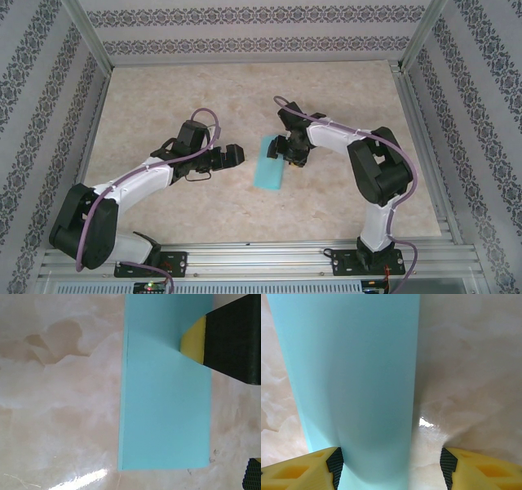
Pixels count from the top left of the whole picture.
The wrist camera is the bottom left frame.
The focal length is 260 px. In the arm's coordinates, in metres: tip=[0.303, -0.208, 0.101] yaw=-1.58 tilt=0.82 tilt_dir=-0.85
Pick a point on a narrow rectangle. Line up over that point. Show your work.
Narrow rectangle: pixel (166, 357)
Where the gripper would land: (28, 433)
Error right in the picture ≈ 0.122 m
Error up in the picture ≈ 0.055 m
Picture right, in the arm's axes = (cos(yaw), sin(yaw)) = (cos(-1.58), sin(-1.58)) = (-0.009, -1.000)
Picture up, in the arm's axes = (-sin(yaw), cos(yaw)) = (1.000, -0.009)
Move = error right × picture right + error up × picture up = 0.122 × (-0.009, -1.000) + 0.055 × (1.000, -0.009) = (0.054, -0.122) m
New position = tip + move = (0.303, -0.208) + (0.054, -0.122) = (0.357, -0.330) m
Length of the move = √(0.054² + (-0.122)²) = 0.133 m
Lined up before the move (within 0.02 m)? 0.133 ≥ 0.02, so no
